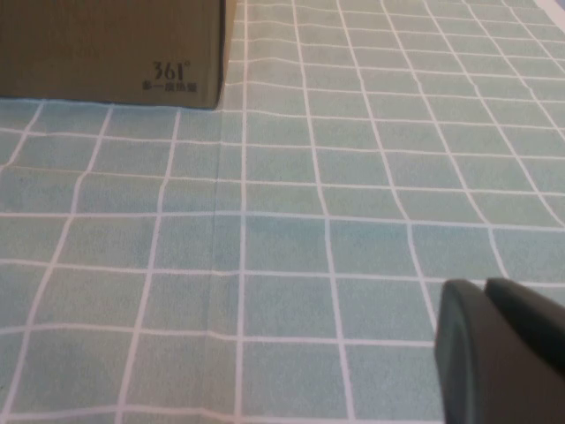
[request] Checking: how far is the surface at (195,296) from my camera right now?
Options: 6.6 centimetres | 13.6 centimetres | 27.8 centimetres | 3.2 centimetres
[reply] 27.8 centimetres
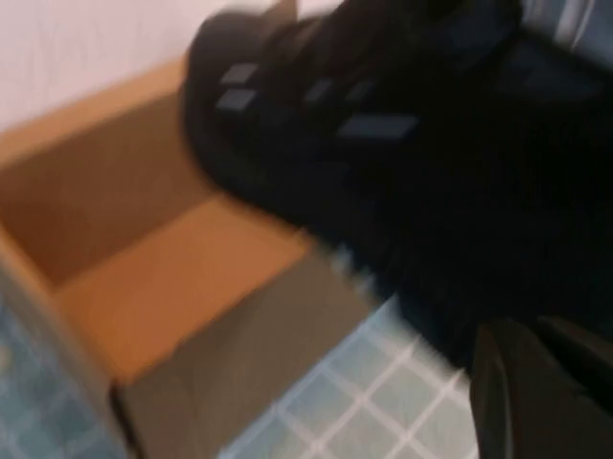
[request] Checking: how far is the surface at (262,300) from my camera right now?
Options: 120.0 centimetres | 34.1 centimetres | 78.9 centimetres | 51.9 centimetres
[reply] 34.1 centimetres
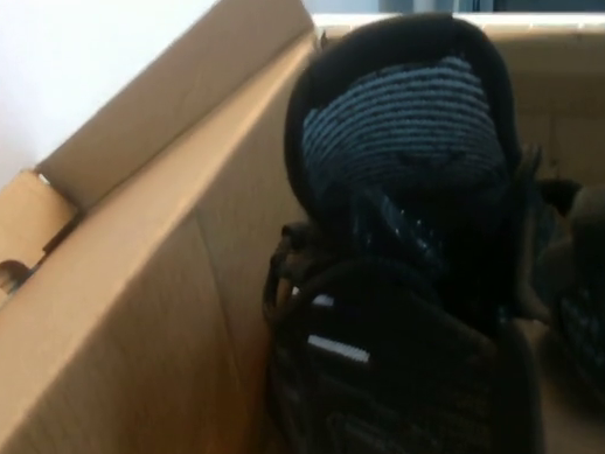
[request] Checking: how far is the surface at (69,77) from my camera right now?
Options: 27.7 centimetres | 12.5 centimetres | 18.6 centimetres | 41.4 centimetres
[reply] 41.4 centimetres
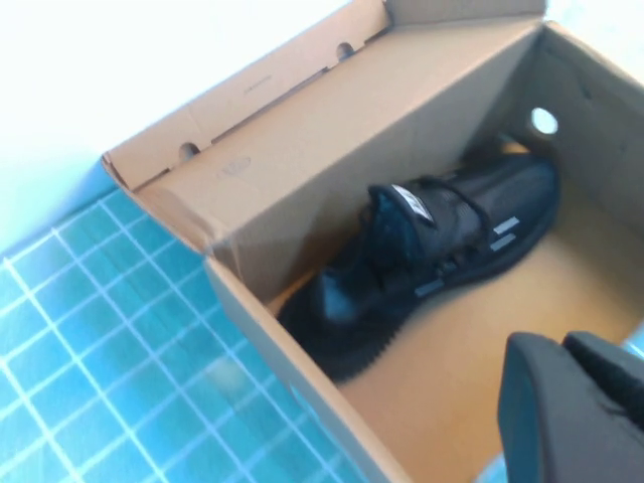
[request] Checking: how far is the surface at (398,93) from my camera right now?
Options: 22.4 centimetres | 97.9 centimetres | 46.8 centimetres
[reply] 46.8 centimetres
